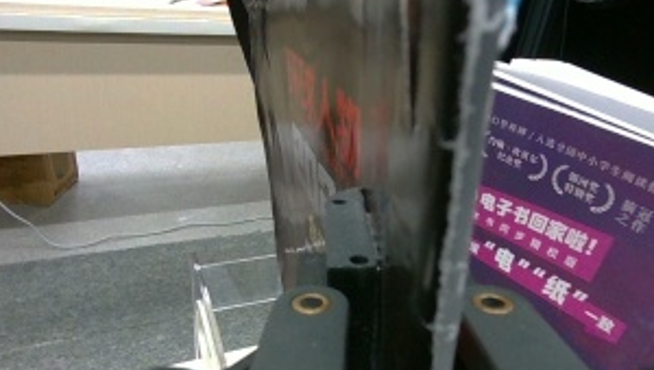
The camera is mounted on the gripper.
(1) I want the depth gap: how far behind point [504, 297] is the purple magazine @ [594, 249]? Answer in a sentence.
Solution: How much farther the purple magazine @ [594, 249] is than point [504, 297] from the camera: 0.13 m.
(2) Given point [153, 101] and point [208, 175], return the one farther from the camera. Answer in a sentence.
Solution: Between point [153, 101] and point [208, 175], the greater distance from the camera belongs to point [208, 175].
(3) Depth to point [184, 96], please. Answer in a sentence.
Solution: Looking through the camera, point [184, 96] is about 1.42 m away.
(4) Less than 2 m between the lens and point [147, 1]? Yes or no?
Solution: Yes
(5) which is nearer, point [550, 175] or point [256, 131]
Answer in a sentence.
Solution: Of point [550, 175] and point [256, 131], nearest the camera position is point [550, 175].
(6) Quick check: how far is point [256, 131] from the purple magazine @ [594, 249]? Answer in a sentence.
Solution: The distance of point [256, 131] from the purple magazine @ [594, 249] is about 1.43 m.
